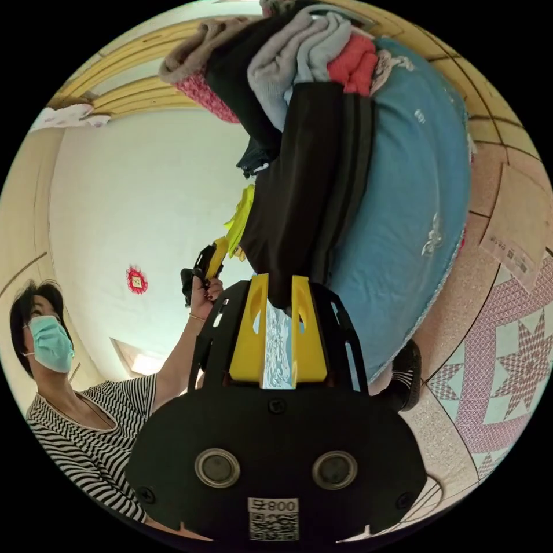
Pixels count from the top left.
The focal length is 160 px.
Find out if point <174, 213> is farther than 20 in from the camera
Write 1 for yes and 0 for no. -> 1
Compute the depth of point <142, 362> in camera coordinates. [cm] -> 232.7 cm
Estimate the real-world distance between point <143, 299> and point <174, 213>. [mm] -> 1137 mm
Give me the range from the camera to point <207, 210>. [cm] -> 128.4 cm
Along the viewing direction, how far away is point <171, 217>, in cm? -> 123.3 cm
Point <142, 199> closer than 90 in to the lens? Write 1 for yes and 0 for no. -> 1
